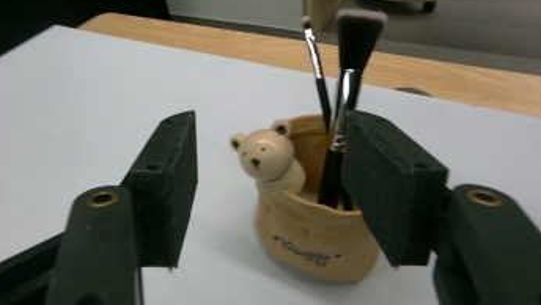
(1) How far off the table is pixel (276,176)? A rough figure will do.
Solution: approx. 9 cm
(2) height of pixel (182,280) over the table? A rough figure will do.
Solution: approx. 0 cm
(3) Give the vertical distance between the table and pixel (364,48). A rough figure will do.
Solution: approx. 12 cm
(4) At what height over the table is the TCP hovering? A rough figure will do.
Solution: approx. 14 cm
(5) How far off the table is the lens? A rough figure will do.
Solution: approx. 22 cm
